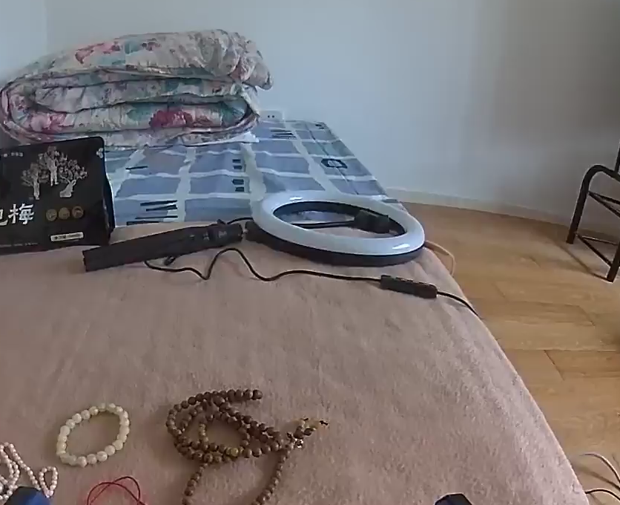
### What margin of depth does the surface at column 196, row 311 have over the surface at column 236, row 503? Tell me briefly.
About 0.20 m further away.

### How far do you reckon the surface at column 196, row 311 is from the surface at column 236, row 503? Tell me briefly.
Just about 0.24 m.

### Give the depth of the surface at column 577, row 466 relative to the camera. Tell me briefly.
Somewhere near 0.70 m.

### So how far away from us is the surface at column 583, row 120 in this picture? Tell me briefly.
Roughly 1.80 m from the viewpoint.

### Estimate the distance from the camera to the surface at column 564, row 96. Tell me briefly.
1.75 m or so.

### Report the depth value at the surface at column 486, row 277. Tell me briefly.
It's roughly 1.36 m from the lens.

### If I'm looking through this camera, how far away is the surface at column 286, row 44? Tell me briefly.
1.56 m.

